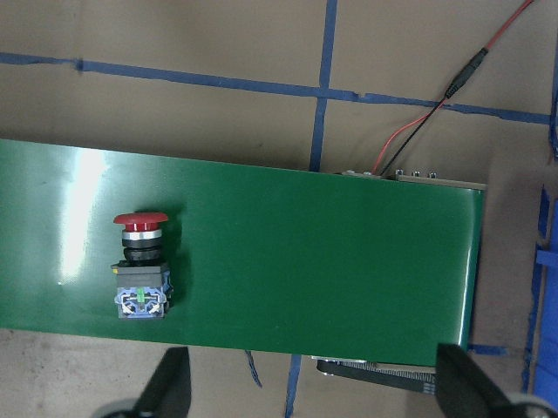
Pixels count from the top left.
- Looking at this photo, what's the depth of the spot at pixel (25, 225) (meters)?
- 0.321 m
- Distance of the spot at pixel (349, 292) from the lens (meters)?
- 0.334 m
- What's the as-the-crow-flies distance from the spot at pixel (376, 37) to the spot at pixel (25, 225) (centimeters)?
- 35.5 cm
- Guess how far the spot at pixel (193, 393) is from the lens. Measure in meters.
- 0.403 m
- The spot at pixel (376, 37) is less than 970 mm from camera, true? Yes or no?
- yes
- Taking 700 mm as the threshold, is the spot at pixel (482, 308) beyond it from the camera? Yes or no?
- no
